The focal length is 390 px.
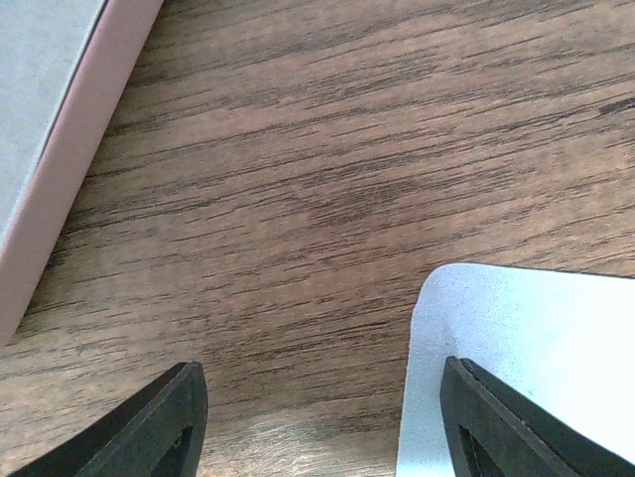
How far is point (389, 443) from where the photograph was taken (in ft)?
0.328

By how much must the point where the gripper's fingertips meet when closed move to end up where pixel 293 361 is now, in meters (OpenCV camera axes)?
(-0.008, -0.004, 0.005)

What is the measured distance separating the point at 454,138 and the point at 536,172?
0.021 m

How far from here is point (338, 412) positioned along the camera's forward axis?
0.100 m

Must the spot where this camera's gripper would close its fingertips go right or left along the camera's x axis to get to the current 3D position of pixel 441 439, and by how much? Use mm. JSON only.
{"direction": "right", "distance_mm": 30}

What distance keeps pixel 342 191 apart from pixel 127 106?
0.060 meters

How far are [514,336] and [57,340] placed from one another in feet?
0.397

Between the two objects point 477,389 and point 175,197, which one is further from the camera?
point 175,197

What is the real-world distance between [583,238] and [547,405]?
42 millimetres

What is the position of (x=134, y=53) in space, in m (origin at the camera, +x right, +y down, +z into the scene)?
(-0.045, -0.045, 0.093)

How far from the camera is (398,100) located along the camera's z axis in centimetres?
9.4

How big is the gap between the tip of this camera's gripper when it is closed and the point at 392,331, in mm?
21

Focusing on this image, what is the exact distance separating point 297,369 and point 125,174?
68mm

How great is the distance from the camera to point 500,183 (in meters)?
0.093

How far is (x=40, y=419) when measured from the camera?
4.25 inches

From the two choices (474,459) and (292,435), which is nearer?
(474,459)

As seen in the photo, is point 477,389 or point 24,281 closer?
point 477,389

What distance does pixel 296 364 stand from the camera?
0.101 metres

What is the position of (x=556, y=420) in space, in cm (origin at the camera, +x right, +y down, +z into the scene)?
(3.8, 2.9, 6.2)

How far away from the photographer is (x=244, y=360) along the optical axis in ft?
0.333

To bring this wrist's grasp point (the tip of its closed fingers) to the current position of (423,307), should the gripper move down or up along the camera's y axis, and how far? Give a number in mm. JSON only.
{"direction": "up", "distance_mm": 18}

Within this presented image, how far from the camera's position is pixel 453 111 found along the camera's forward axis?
9.3cm

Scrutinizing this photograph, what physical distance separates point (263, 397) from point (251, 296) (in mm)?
27

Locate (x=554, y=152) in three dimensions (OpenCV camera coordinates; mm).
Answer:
(55, -21, 92)

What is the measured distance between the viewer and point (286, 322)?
10.0 centimetres
